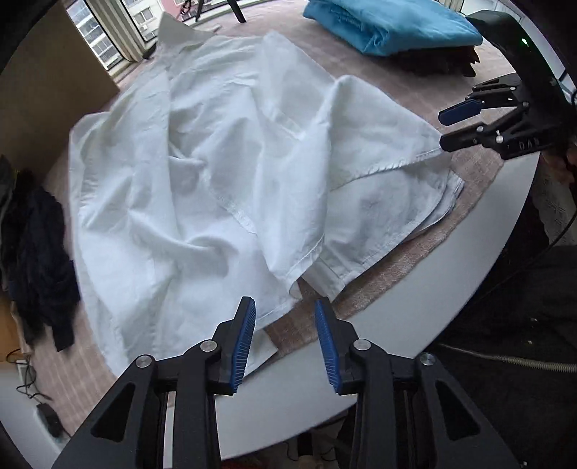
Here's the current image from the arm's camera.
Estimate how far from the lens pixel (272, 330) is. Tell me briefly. Estimated at 17.4 centimeters.
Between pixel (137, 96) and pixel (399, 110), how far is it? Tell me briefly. Around 33.1 centimeters, point to point.
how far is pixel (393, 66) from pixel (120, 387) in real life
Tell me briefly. Estimated: 44.1 centimeters.
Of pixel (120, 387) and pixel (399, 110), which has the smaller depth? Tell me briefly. Pixel (120, 387), it seems.
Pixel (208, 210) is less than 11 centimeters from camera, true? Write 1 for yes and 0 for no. 0
